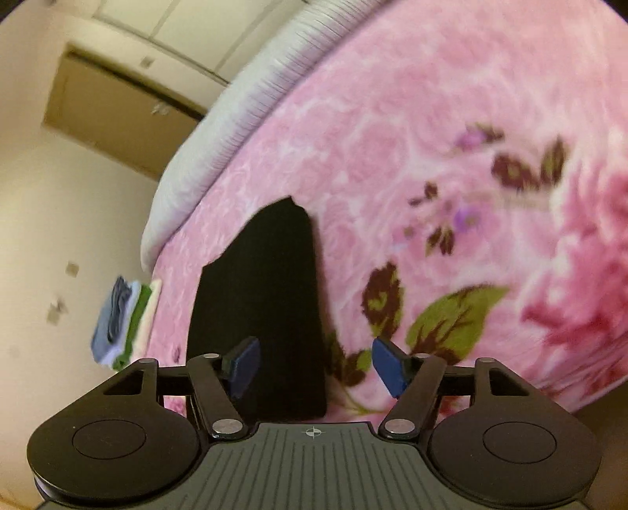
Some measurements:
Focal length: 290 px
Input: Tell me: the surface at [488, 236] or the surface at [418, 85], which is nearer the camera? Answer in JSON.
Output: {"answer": "surface at [488, 236]"}
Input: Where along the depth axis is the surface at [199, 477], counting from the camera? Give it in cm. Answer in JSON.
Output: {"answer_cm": 4.0}
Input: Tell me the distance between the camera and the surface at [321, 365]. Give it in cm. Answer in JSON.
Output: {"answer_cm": 23.6}
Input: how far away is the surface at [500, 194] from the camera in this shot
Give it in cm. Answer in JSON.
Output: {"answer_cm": 17.6}
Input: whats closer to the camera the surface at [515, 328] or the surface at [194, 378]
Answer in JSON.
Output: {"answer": "surface at [194, 378]"}
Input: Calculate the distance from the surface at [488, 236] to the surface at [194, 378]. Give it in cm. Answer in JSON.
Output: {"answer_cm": 19.6}
